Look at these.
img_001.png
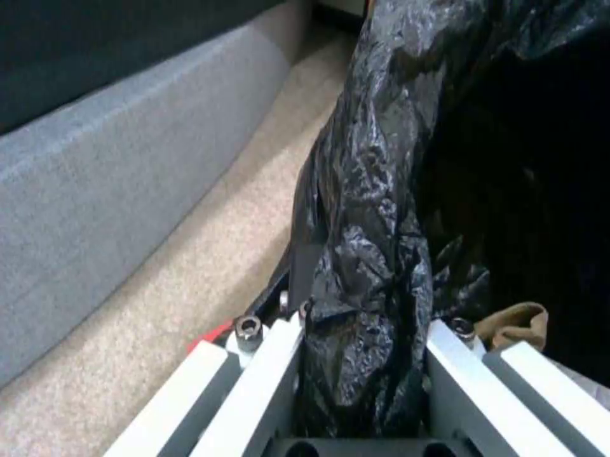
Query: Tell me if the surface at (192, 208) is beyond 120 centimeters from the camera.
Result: Nope
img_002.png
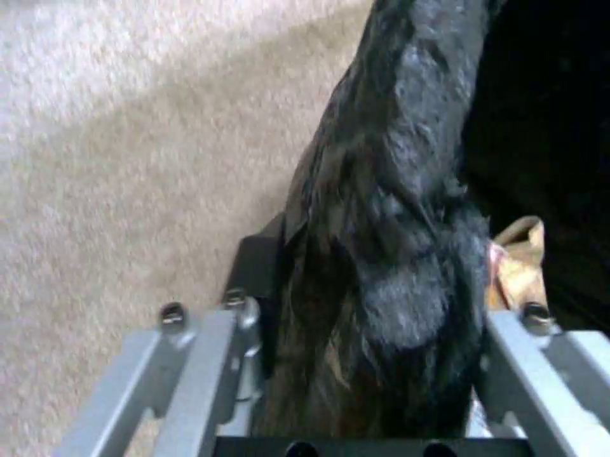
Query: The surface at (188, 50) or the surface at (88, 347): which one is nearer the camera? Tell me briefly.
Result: It's the surface at (88, 347).
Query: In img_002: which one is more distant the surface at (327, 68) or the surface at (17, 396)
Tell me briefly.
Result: The surface at (327, 68) sits farther back.
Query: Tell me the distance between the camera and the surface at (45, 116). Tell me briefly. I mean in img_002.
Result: Approximately 27.0 centimeters.
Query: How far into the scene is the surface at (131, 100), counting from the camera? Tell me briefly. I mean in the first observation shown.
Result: Estimated at 36.9 centimeters.
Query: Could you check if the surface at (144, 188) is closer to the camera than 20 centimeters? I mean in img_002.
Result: Nope
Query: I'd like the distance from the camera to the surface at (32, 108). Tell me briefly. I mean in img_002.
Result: 26.8 centimeters or so.
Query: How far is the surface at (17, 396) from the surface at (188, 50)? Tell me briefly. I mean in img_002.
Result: Estimated: 27.7 centimeters.
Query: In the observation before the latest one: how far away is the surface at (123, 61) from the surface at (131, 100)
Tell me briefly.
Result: Around 3.5 centimeters, point to point.
